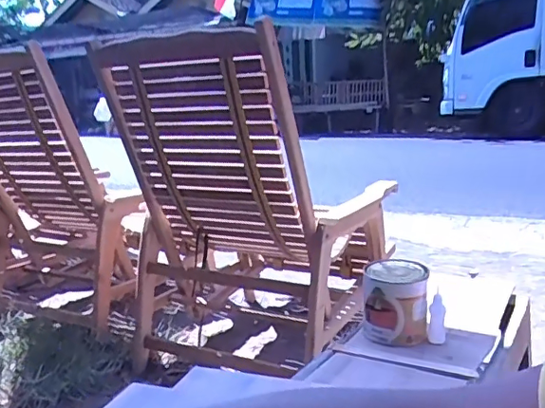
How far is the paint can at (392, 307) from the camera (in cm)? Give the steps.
Endpoints: (395, 258), (395, 346)
Real span ~ 14.0 cm
Span in pixels = 346 - 258 = 88 px
Focal length ~ 530 px
Depth = focal length * real span / span in pixels = 530 * 14.0 / 88 = 84.3 cm
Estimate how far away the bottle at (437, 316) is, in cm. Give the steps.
Endpoints: (437, 287), (437, 345)
Real span ~ 9.2 cm
Span in pixels = 345 - 287 = 58 px
Depth = focal length * real span / span in pixels = 530 * 9.2 / 58 = 84.1 cm
